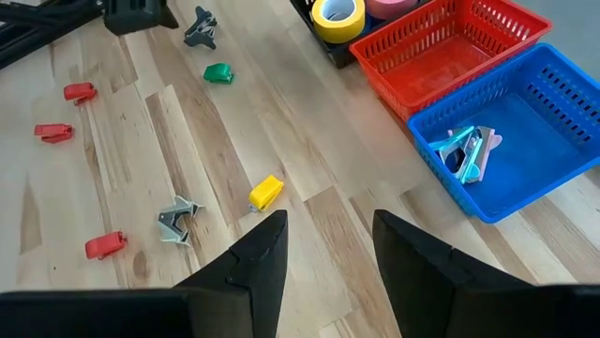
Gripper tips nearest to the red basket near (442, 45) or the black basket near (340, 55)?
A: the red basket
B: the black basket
B

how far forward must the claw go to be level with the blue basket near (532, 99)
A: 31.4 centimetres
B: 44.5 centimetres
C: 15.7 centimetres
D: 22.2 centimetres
D

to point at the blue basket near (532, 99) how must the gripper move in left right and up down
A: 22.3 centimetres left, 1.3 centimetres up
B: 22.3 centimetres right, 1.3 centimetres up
B

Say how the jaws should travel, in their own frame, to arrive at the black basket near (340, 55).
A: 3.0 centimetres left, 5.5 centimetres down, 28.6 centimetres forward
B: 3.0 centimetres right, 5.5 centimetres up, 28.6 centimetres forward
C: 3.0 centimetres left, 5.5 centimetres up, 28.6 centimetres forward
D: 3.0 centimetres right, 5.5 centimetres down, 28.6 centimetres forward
B

